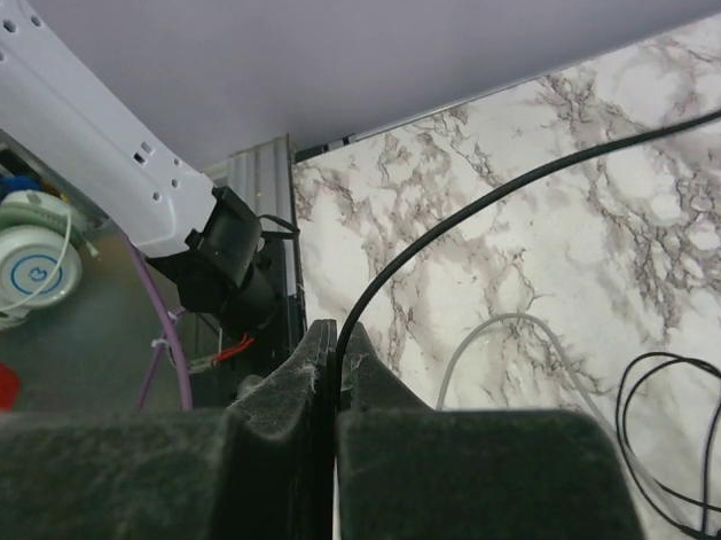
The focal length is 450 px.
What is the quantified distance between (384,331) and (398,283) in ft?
0.176

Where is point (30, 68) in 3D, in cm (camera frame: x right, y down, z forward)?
(-17.9, -11.0, 24.3)

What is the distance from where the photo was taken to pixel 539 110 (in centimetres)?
52.6

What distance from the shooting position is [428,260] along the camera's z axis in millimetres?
447

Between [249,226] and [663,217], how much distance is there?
36.6 cm

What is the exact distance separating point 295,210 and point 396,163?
136mm

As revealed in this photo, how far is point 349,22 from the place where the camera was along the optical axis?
1.757 ft

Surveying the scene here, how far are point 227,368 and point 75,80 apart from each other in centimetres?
27.2

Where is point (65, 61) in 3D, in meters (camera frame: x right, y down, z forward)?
(-0.172, -0.122, 0.260)

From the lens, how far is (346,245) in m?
0.492

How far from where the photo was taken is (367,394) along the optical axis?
3.27 inches

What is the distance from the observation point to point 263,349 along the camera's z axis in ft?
1.426

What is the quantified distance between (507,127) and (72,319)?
57.7cm

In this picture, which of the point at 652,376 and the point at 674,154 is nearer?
the point at 652,376

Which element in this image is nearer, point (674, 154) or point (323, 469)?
point (323, 469)

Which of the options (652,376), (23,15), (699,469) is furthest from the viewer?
(652,376)

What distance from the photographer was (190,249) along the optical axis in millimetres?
336

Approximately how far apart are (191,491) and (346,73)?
2.024ft

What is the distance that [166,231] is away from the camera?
1.060 ft

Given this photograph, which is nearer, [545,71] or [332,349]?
[332,349]

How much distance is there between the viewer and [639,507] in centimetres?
28.3

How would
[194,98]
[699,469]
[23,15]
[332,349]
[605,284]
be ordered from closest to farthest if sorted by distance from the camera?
[332,349]
[23,15]
[699,469]
[605,284]
[194,98]

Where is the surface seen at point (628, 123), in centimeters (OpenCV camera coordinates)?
(28.6, -15.7, 47.3)
